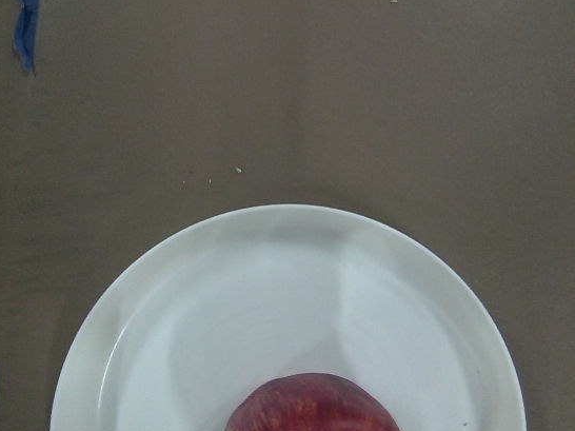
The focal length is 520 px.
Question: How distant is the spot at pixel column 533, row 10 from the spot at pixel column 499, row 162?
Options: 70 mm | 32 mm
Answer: 70 mm

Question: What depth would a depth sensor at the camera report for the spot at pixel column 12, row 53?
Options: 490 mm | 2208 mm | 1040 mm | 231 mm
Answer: 231 mm

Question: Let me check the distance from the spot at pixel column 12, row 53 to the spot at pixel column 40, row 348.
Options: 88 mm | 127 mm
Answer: 127 mm

